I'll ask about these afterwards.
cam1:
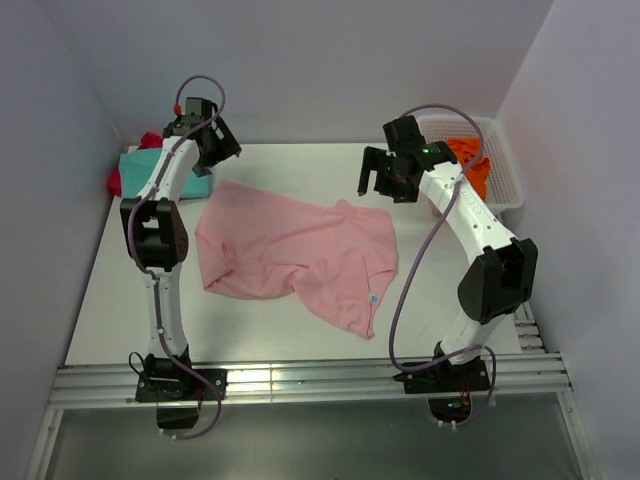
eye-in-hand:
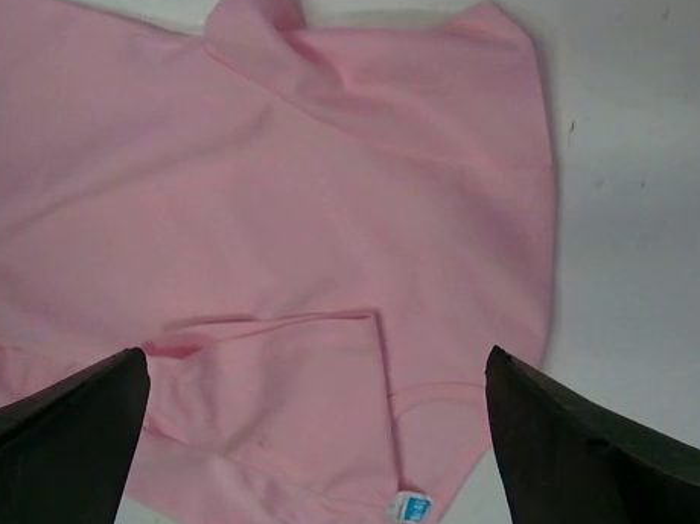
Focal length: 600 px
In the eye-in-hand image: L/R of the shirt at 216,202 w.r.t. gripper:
left
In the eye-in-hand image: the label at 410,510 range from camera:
38 cm
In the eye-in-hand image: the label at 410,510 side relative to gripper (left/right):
right
